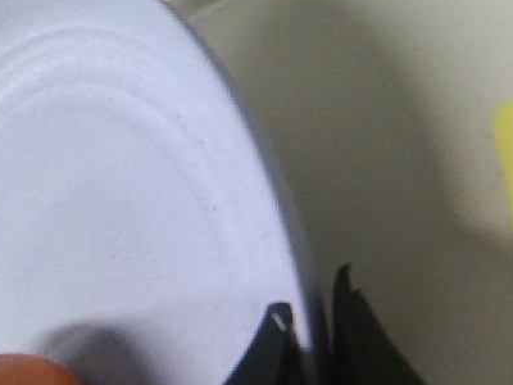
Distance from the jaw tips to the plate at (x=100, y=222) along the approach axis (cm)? Roughly 5.6 centimeters ahead of the tips.
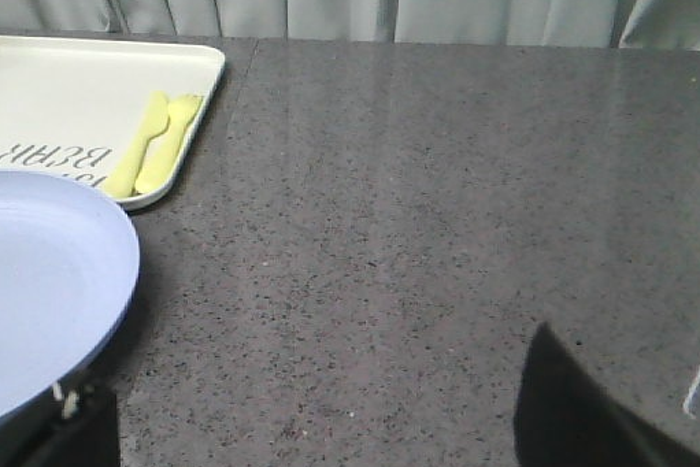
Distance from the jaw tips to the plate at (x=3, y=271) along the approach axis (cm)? Roughly 28.3 centimeters ahead of the tips.
